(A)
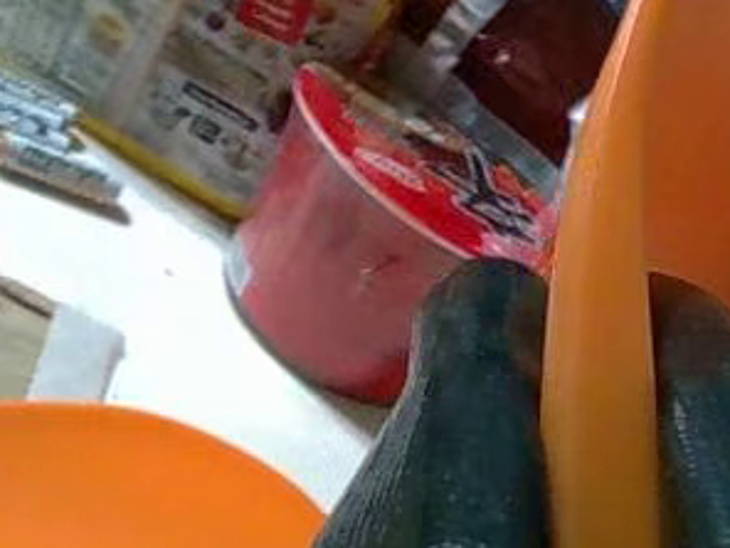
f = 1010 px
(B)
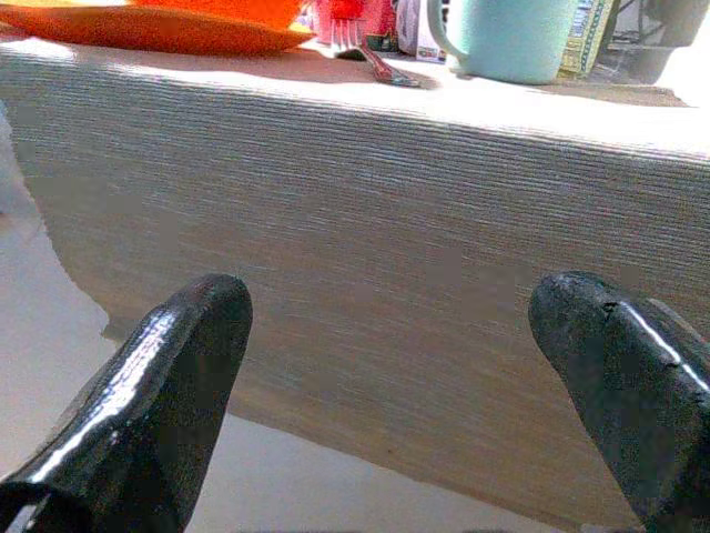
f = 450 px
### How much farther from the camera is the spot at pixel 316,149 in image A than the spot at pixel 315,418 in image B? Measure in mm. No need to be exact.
116

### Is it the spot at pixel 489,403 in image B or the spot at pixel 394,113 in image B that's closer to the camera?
spot at pixel 394,113 in image B

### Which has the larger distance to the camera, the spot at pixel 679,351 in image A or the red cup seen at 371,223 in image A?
red cup seen at 371,223 in image A

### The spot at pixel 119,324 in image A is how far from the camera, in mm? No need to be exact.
347

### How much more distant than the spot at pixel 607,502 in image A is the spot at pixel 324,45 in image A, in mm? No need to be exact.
336

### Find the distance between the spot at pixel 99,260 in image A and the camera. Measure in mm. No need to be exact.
369

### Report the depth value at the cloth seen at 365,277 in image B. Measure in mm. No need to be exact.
177

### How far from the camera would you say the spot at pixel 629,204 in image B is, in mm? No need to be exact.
135

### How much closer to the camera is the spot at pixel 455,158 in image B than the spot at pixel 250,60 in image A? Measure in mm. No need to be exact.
255

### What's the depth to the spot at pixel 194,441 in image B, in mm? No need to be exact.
71

